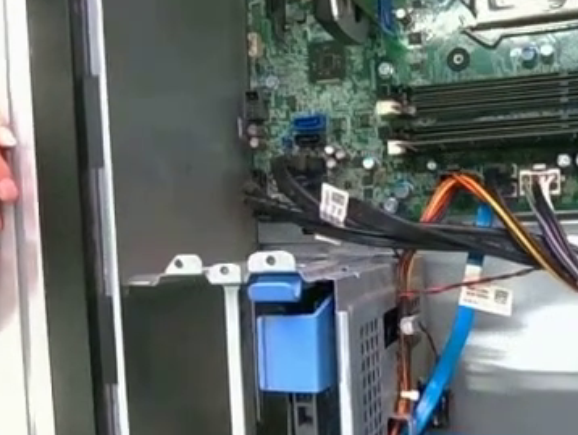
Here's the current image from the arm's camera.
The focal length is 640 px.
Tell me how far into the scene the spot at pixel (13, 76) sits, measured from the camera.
approx. 47.8 cm
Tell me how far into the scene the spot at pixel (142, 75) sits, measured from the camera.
approx. 27.6 cm
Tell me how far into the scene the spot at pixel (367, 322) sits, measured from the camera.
approx. 24.3 cm
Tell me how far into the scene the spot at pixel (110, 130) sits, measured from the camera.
approx. 23.4 cm
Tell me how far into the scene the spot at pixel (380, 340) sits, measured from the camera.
approx. 26.2 cm
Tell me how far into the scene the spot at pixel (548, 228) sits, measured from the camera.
approx. 26.5 cm
